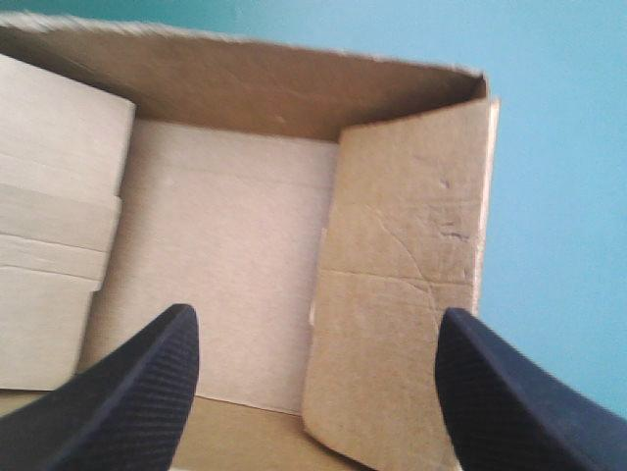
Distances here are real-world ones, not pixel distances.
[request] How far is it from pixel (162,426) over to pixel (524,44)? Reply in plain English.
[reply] The distance from pixel (162,426) to pixel (524,44) is 34.7 cm.
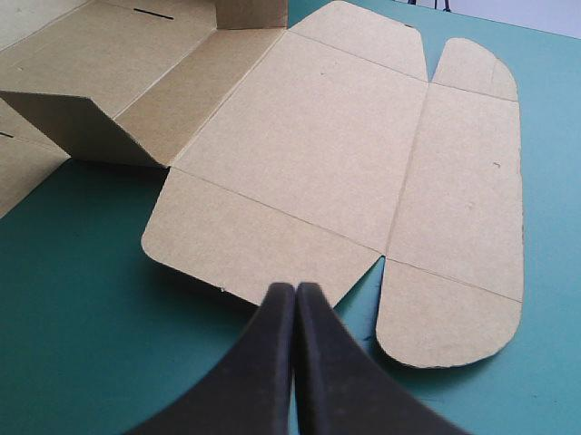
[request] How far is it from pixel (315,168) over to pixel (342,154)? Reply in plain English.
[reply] The distance from pixel (315,168) to pixel (342,154) is 3.5 cm.
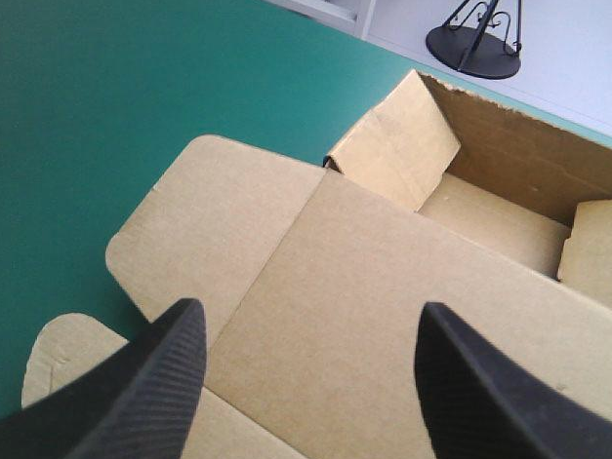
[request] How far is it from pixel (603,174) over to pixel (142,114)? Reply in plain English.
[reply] The distance from pixel (603,174) to pixel (142,114) is 47.8 cm.
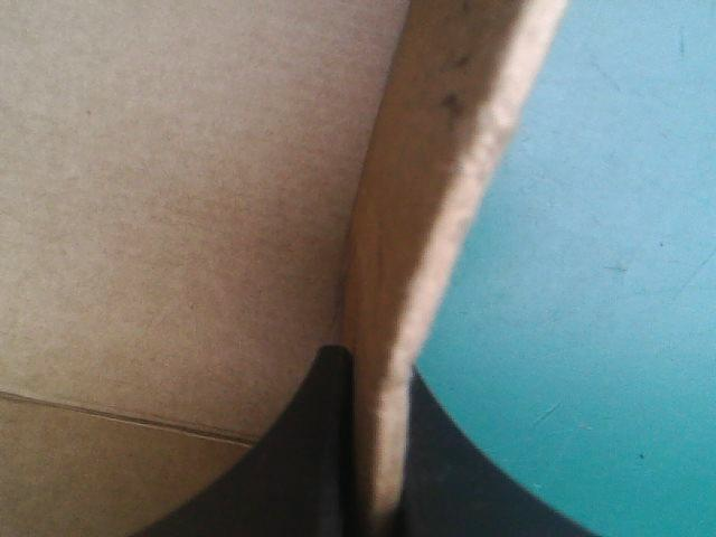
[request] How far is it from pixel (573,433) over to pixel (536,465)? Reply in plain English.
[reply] The distance from pixel (573,433) to pixel (536,465) is 1.7 cm.
